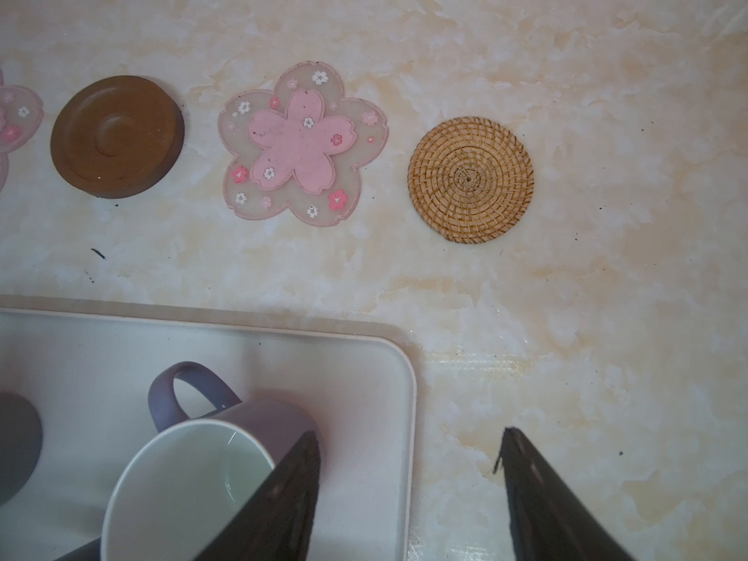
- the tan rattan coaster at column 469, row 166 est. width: 10.7 centimeters
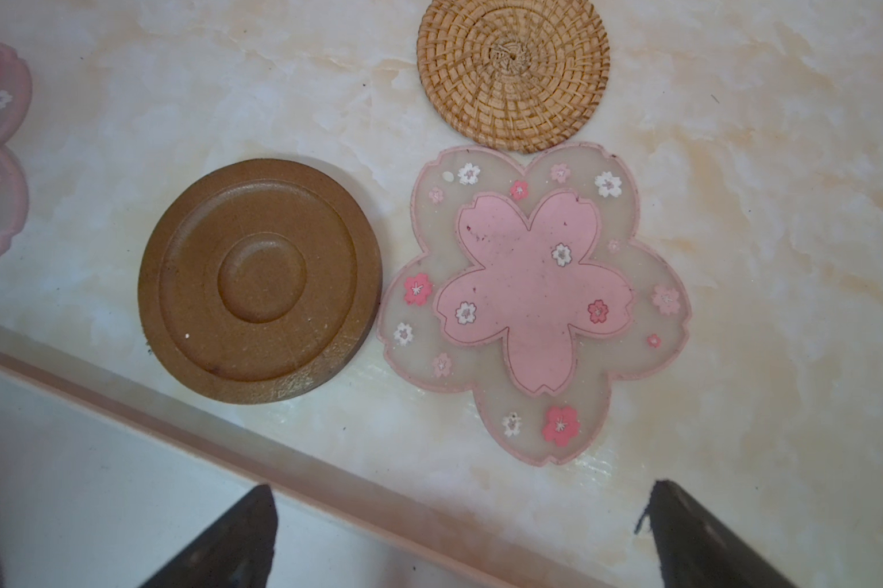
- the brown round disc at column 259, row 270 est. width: 11.2 centimeters
